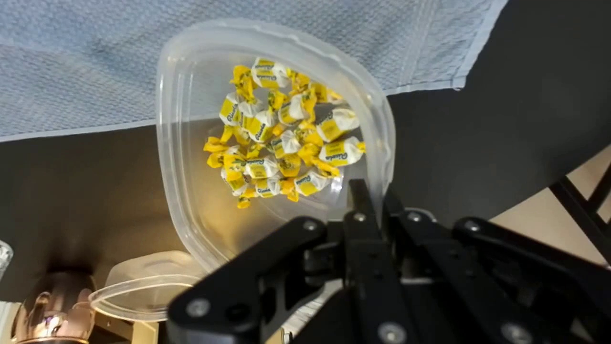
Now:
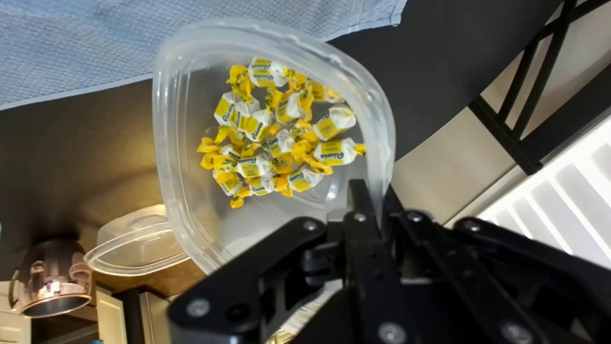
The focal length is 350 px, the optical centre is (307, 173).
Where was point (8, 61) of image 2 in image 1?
[7, 93]
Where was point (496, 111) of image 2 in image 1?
[586, 197]
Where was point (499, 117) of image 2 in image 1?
[588, 205]
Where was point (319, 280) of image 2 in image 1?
on the gripper
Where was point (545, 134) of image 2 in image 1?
out of view
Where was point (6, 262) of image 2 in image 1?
[22, 285]
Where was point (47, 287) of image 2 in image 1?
[45, 323]
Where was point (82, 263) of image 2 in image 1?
[86, 303]
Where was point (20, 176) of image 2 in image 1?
[30, 207]
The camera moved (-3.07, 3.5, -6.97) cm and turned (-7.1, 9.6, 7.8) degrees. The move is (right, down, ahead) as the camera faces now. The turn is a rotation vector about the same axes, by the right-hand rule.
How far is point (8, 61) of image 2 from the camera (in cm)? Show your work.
Match in image 1: (7, 93)
Lens distortion: small
Without the rotation = (7, 93) rotated by (7.1, -9.6, -7.8) degrees = (-141, 82)
Disparity in x = -141 - 8 = -149 px
Pixels from centre = -141 - 307 = -448 px
Depth = (focal length * move right - pixels from centre * move ahead) / disparity = (350 * (-3.07) - (-448) * (-6.97)) / (-149) = (-1074.5 - 3122.56) / (-149) = -4197.06 / (-149) = 28.2 cm
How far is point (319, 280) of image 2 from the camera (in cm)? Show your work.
Match in image 1: it moves with the camera, so can't triangulate
Depth by eye ≈ 12.4 cm
